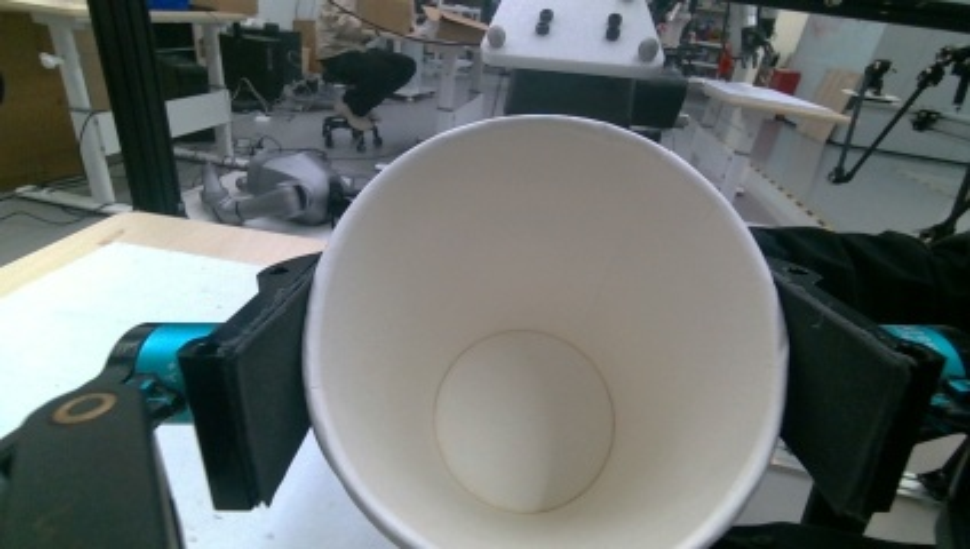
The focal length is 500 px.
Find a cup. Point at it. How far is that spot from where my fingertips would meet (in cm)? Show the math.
Where the fingertips would meet: at (527, 307), depth ≈ 11.4 cm
Cup: at (527, 287), depth ≈ 11.2 cm
Forward = object depth − fingertip depth = 11.2 − 11.4 = -0.2 cm
Right of the fingertips ≈ 0.0 cm
Down from the fingertips ≈ -0.5 cm
Distance = √(forward² + right² + down²) = √((-0.2)² + 0.0² + (-0.5)²) = 0.5 cm
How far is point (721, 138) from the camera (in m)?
3.166
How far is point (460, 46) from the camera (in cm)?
230.6
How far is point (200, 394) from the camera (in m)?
0.064
